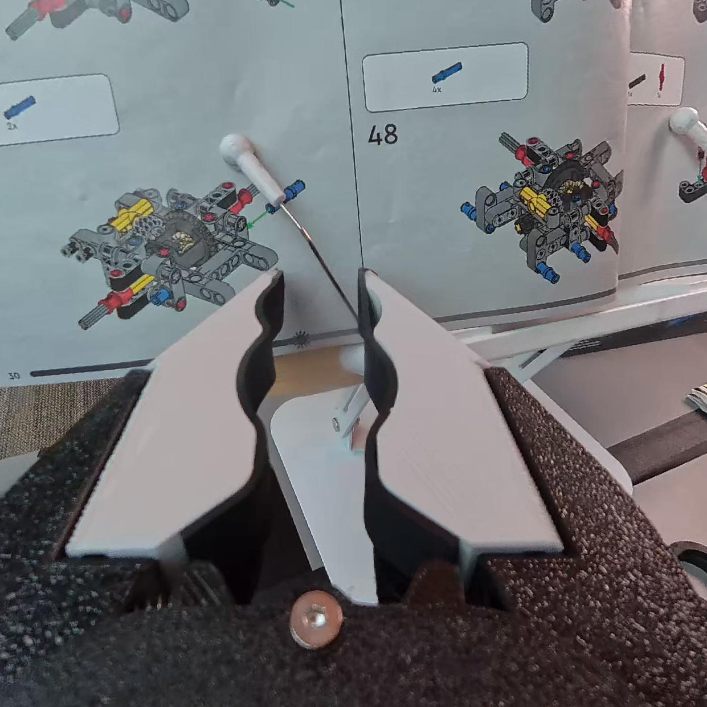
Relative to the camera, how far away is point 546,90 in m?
0.155

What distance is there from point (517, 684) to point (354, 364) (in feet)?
0.427

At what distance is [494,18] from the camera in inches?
5.66

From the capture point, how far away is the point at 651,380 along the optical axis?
16.83 inches

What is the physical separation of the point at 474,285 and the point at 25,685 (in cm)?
15.6

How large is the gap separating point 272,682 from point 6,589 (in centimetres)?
3.7

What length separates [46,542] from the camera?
0.206ft

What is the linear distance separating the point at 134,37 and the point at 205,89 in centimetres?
2.4

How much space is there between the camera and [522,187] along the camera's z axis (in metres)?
0.163

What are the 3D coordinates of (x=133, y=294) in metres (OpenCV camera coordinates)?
(-0.073, -0.020, 0.148)

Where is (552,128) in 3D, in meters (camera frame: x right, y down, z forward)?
(0.069, -0.079, 0.159)

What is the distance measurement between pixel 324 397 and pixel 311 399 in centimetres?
1.0

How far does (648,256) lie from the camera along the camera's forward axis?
8.39 inches

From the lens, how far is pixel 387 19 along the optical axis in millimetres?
137

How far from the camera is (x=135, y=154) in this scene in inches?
5.34

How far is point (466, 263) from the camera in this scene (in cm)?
16.7

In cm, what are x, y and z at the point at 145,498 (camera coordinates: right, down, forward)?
(-3.1, 2.2, 6.9)

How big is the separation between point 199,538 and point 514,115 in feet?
0.522
